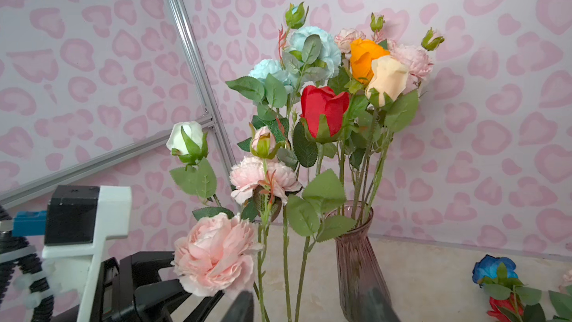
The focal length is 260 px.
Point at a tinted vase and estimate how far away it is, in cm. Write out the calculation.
Pixel: (355, 263)
Opposite edges: (337, 268), (377, 260)
Size in the image = √((377 − 337)² + (268 − 260)²) = 41 px
Real size ≈ 7.5 cm
Distance = focal length × real size ÷ size in the image = 260 × 7.5 ÷ 41 = 47.6 cm
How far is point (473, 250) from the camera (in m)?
0.611
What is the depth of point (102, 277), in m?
0.220
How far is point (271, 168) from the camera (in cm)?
28.4
